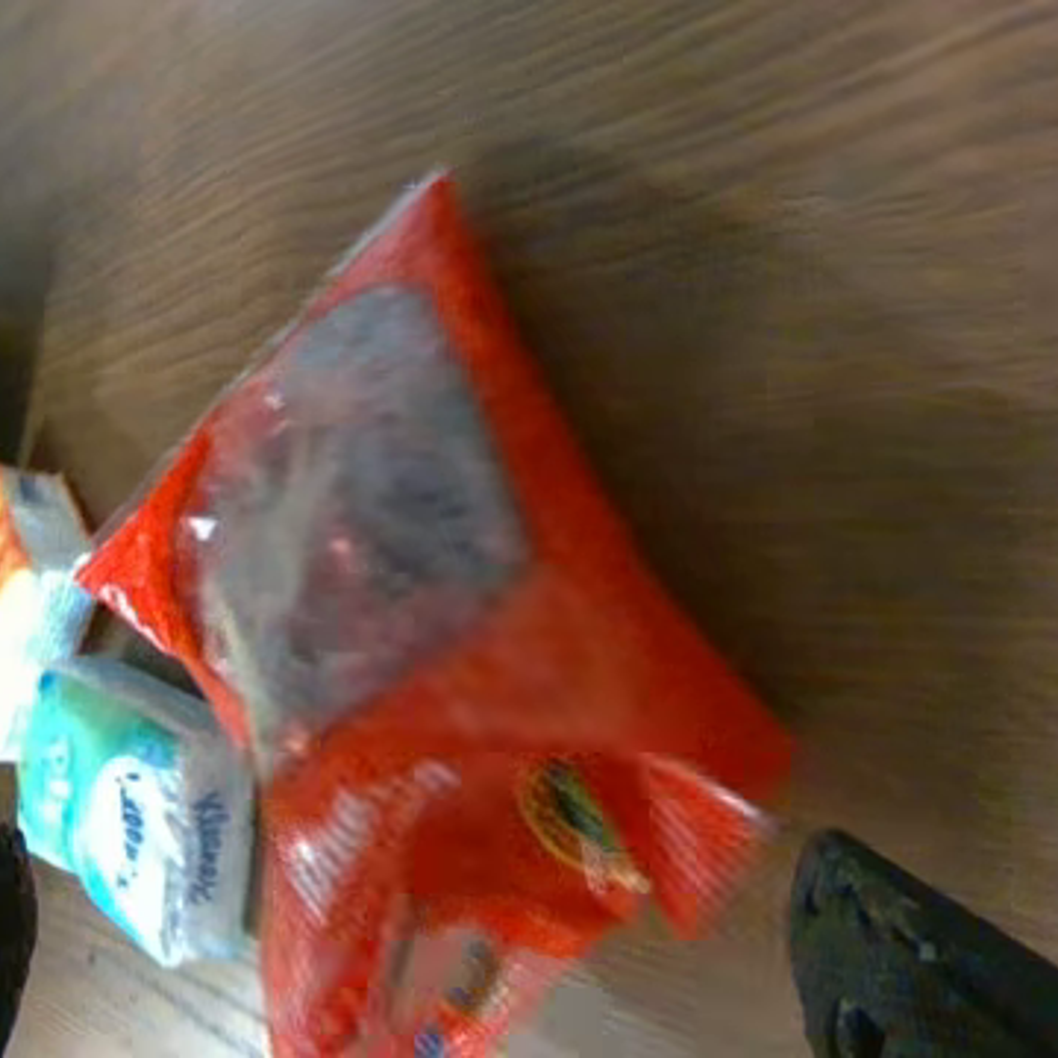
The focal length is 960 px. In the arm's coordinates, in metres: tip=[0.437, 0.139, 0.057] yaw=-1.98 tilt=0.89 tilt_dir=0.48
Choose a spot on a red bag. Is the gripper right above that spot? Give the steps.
Red bag: at (509, 736)
Spot straight below the gripper: (604, 819)
Error right in the image ≈ -0.003 m
Error up in the image ≈ 0.012 m
Image right, in the arm's axes = (cos(yaw), sin(yaw)) = (cos(-1.98), sin(-1.98)) = (-0.398, -0.917)
Image up, in the arm's axes = (-sin(yaw), cos(yaw)) = (0.917, -0.398)
Move = error right * image right + error up * image up = -0.003 * (-0.398, -0.917) + 0.012 * (0.917, -0.398) = (0.012, -0.002) m
Goal = tip + move = (0.437, 0.139) + (0.012, -0.002) = (0.449, 0.137) m
Distance to move = sqrt(0.012^2 + (-0.002)^2) = 0.012 m
Lined up (within 0.02 m)? 0.012 < 0.02, so yes
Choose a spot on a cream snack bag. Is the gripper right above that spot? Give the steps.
Cream snack bag: at (19, 621)
Spot straight below the gripper: (604, 819)
Error right in the image ≈ -0.182 m
Error up in the image ≈ 0.022 m
Image right, in the arm's axes = (cos(yaw), sin(yaw)) = (cos(-1.98), sin(-1.98)) = (-0.398, -0.917)
Image up, in the arm's axes = (-sin(yaw), cos(yaw)) = (0.917, -0.398)
Move = error right * image right + error up * image up = -0.182 * (-0.398, -0.917) + 0.022 * (0.917, -0.398) = (0.093, 0.158) m
Goal = tip + move = (0.437, 0.139) + (0.093, 0.158) = (0.530, 0.297) m
Distance to move = sqrt(0.093^2 + 0.158^2) = 0.183 m
Lined up (within 0.02 m)? 0.183 >= 0.02, so no
